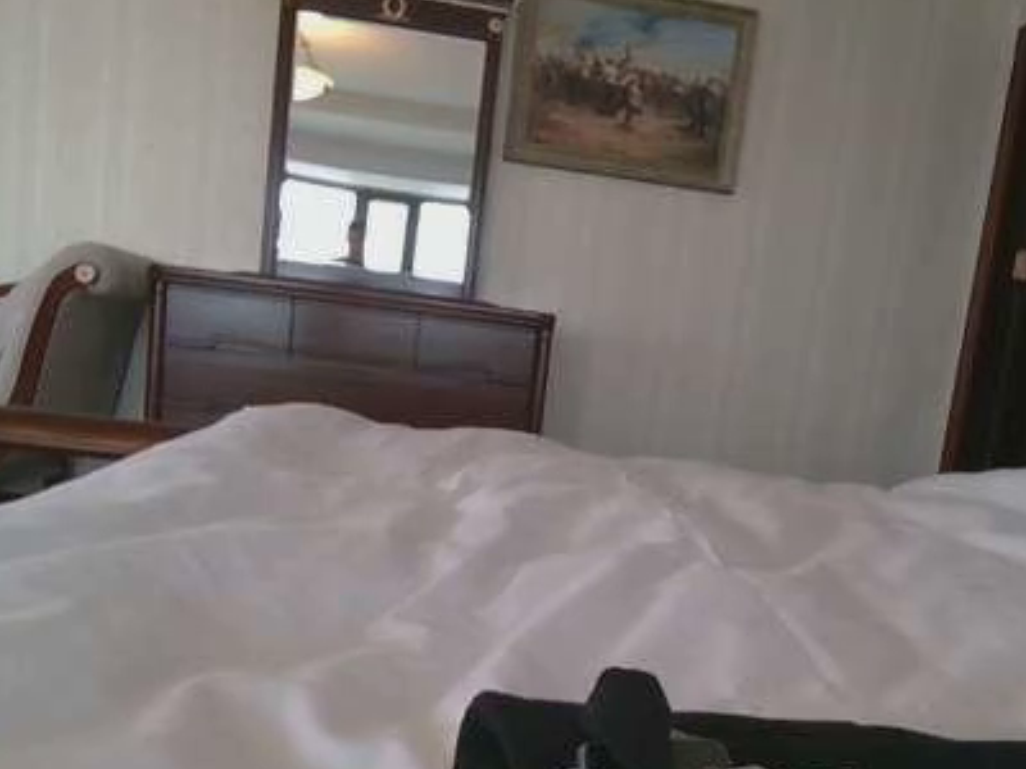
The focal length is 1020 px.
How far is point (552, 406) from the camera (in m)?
3.586
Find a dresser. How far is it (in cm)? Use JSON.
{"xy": [239, 339], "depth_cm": 292.3}
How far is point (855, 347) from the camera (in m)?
3.717
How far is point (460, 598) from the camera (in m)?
0.572
